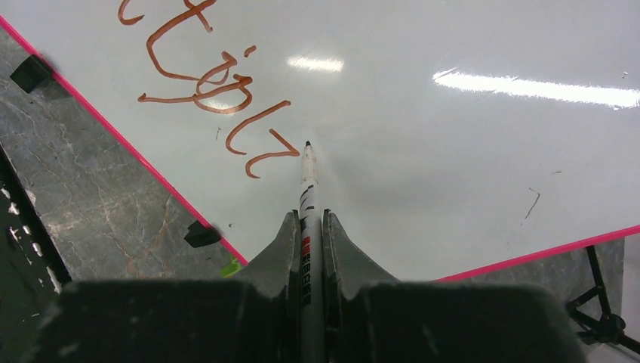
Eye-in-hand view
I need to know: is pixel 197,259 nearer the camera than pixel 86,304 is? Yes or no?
No
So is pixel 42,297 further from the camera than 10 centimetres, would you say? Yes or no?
Yes
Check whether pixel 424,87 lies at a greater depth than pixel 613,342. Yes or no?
No
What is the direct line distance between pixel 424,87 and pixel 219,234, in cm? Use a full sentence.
Measured in 3D, the distance from pixel 424,87 to pixel 219,234 is 18.5 centimetres.
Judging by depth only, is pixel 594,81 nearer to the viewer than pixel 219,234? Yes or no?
Yes
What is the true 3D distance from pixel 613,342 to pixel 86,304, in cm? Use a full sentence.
The distance of pixel 613,342 from pixel 86,304 is about 61.5 centimetres.
